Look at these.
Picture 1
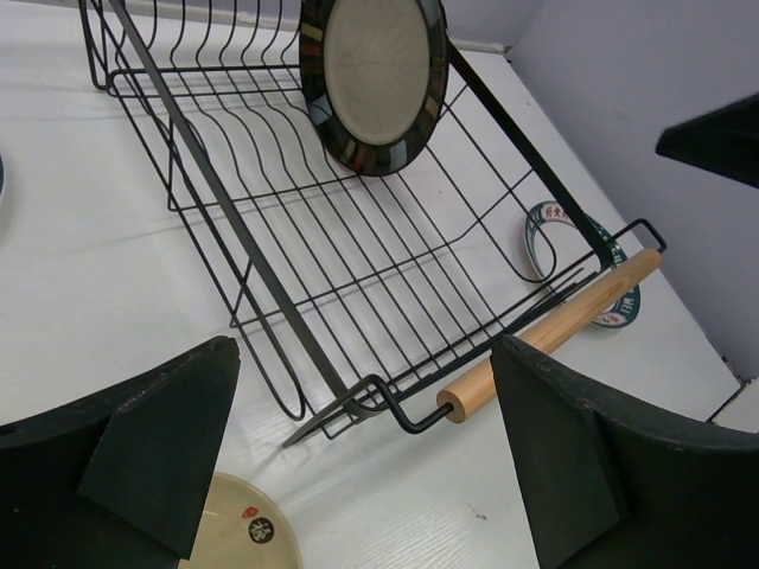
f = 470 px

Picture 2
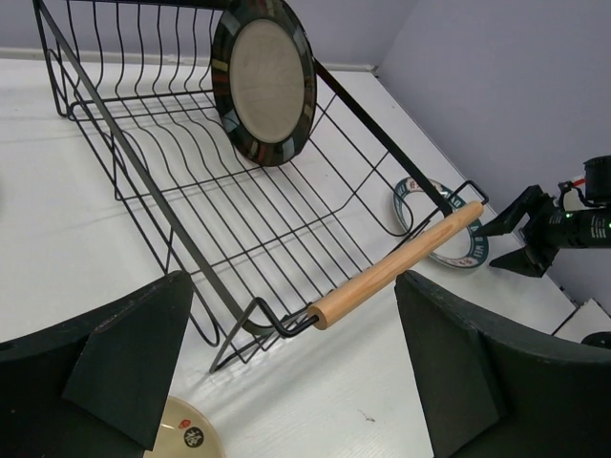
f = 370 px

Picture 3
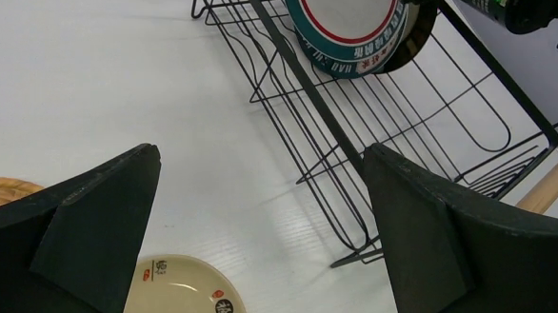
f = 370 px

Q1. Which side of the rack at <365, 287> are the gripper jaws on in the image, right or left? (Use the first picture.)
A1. right

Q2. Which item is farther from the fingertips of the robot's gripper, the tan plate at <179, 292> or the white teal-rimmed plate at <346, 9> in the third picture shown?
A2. the white teal-rimmed plate

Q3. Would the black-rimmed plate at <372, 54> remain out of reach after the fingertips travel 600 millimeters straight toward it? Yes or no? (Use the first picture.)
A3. no

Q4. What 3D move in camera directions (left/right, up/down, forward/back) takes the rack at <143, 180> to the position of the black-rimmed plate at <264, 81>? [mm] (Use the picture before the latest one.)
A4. right: 80 millimeters, up: 166 millimeters, forward: 198 millimeters

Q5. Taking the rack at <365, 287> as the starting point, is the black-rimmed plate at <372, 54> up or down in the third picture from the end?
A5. up

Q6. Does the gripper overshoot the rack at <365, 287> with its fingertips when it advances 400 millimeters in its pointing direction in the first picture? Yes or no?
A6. yes

